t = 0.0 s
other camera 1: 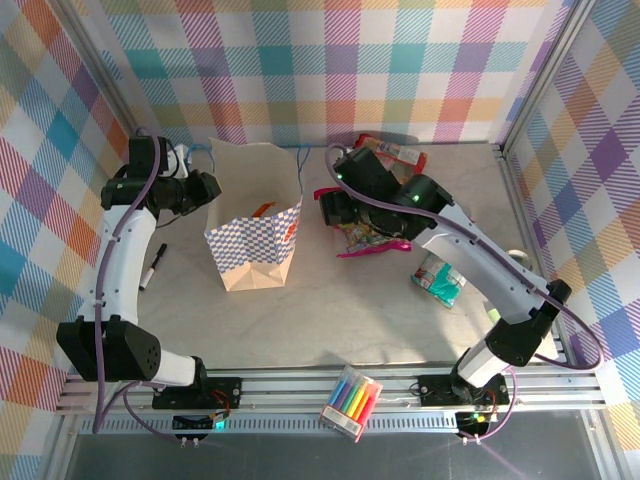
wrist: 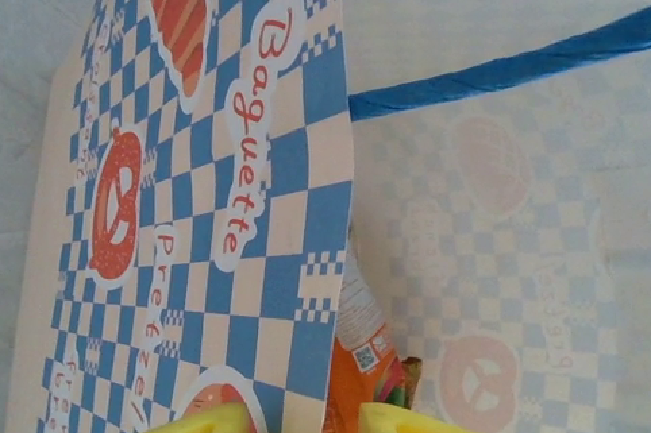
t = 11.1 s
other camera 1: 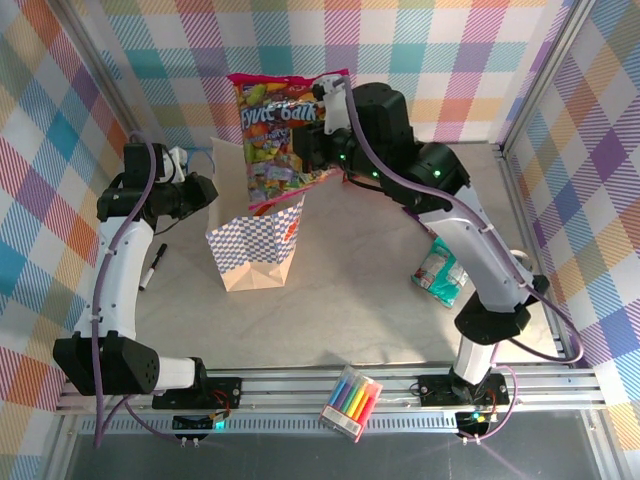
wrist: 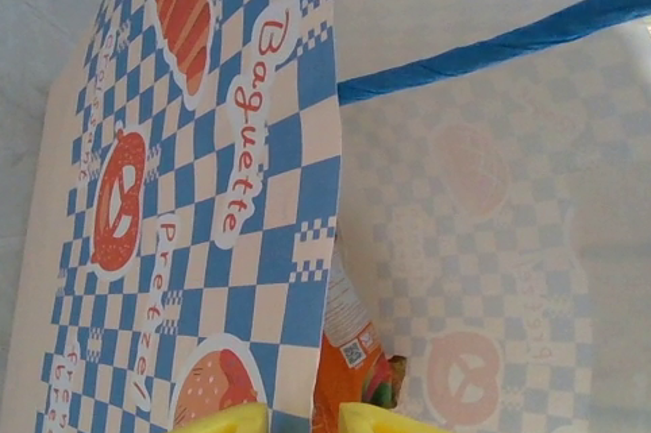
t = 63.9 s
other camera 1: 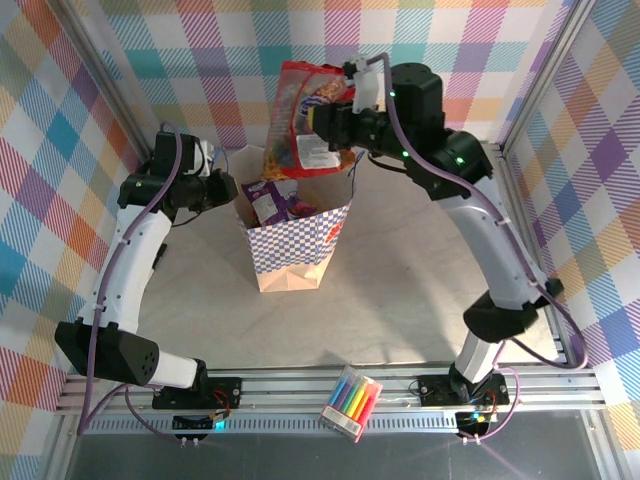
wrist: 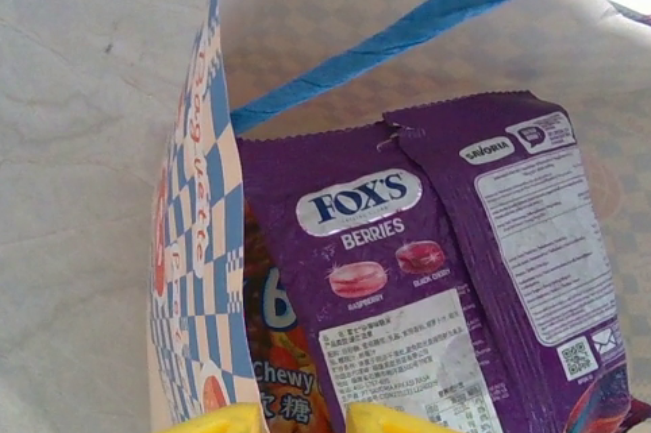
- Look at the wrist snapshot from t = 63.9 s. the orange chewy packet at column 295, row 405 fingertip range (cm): 14
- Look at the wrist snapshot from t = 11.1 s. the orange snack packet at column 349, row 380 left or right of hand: right
